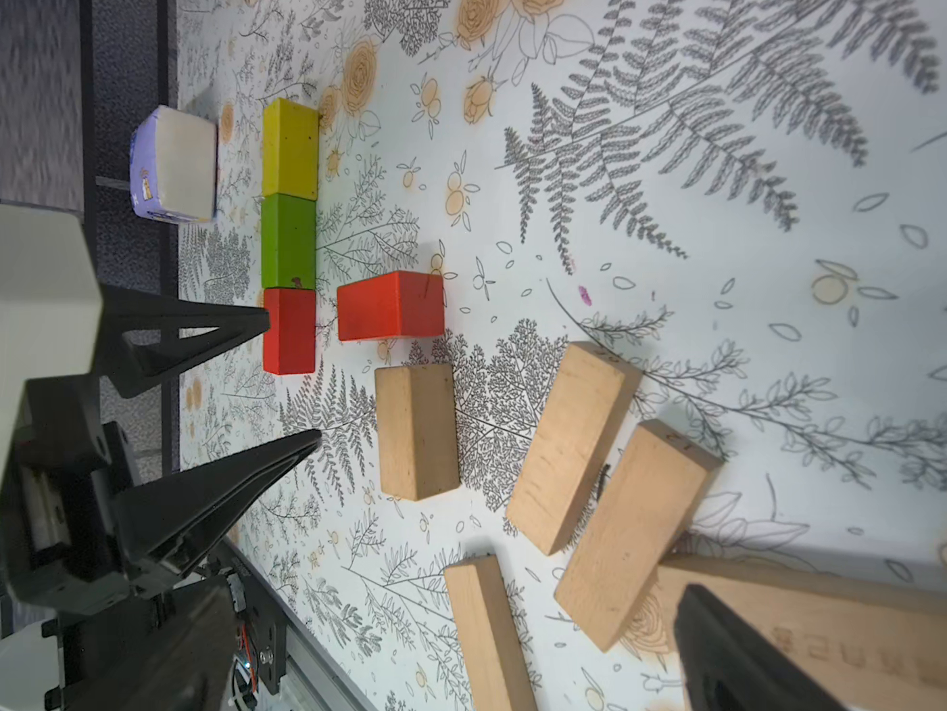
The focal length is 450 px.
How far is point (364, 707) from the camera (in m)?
0.304
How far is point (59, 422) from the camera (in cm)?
15.2
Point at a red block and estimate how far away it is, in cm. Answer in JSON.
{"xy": [390, 304], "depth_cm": 22.1}
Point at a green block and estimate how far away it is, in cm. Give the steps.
Position in the image: (286, 211)
Edges: (261, 241), (315, 241)
Span in pixels = 315 - 261 = 54 px
Physical span ~ 3.7 cm
Distance = focal length * physical span / span in pixels = 450 * 3.7 / 54 = 30.8 cm
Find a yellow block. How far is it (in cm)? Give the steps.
Position in the image: (290, 124)
Edges: (263, 148), (318, 150)
Span in pixels = sqrt((318 - 263)**2 + (150 - 148)**2) = 55 px
Physical span ~ 3.7 cm
Distance = focal length * physical span / span in pixels = 450 * 3.7 / 55 = 30.3 cm
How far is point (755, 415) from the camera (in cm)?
13.7
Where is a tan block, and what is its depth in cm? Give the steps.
Position in the image: (597, 380)
Edges: (527, 537), (608, 352)
Span in pixels = sqrt((608 - 527)**2 + (537 - 352)**2) = 202 px
Physical span ~ 7.6 cm
Distance = focal length * physical span / span in pixels = 450 * 7.6 / 202 = 16.9 cm
